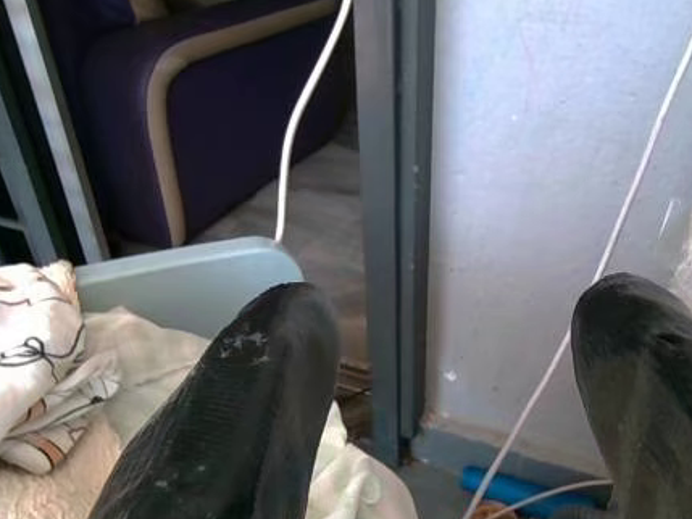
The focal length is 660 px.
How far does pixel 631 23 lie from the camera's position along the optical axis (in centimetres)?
66.5

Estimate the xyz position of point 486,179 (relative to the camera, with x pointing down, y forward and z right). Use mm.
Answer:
(-101, 826, 178)

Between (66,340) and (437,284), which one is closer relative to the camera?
(66,340)

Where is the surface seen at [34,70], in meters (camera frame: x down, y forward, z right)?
(-0.321, 1.196, -0.524)

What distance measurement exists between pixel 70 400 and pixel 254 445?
0.29 metres

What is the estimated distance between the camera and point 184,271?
0.51m

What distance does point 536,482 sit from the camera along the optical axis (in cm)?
96.2

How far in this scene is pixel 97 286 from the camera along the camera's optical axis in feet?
1.59

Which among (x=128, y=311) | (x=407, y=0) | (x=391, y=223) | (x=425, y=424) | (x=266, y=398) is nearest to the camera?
(x=266, y=398)

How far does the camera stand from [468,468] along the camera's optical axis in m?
1.01

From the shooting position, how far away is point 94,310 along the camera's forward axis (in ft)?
1.60

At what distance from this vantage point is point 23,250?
132.4 cm

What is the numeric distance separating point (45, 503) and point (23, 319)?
0.288ft

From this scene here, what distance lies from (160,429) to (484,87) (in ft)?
2.49

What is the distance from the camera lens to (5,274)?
13.71 inches

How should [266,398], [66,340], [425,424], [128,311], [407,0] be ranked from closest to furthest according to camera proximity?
[266,398] → [66,340] → [128,311] → [407,0] → [425,424]

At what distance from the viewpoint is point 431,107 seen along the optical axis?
806 mm

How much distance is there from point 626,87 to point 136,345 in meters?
0.57

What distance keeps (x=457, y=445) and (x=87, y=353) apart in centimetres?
73.7

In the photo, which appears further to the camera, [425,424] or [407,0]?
[425,424]

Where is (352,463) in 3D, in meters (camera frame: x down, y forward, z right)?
(0.110, 0.358, 0.004)

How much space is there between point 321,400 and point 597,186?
0.75 metres
